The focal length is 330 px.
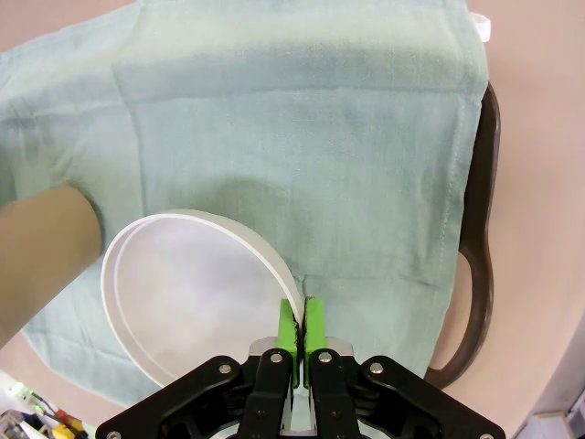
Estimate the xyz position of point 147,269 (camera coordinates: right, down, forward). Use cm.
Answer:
(-8.0, 2.4, 16.9)

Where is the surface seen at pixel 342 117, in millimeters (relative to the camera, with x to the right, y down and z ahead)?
(25, -55, 161)

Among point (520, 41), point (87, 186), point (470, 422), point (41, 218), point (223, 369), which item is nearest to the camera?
point (470, 422)

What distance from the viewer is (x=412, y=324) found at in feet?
0.636

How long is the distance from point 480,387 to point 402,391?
0.189m

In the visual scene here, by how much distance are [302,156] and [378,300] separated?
0.097 metres

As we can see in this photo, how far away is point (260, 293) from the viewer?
16.9 cm

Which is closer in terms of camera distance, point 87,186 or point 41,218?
point 41,218

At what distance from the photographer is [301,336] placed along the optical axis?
13.7 cm

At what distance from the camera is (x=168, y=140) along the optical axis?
0.185 metres

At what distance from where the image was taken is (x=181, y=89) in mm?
168

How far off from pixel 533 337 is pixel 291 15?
0.270 metres

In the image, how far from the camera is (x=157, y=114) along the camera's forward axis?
179 millimetres

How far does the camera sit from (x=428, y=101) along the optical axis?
0.474ft

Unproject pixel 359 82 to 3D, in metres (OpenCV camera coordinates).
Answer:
(0.032, -0.070, 0.150)

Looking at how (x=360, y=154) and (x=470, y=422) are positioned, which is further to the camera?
(x=360, y=154)

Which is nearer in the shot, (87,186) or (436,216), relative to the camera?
(436,216)

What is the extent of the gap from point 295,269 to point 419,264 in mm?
73

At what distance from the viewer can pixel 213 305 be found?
180mm

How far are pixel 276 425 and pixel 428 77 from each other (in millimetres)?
153

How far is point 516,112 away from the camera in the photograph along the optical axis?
0.150 meters

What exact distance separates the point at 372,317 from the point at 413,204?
0.077m

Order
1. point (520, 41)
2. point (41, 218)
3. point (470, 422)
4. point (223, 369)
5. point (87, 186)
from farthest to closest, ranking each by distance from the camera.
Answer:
point (87, 186)
point (41, 218)
point (520, 41)
point (223, 369)
point (470, 422)
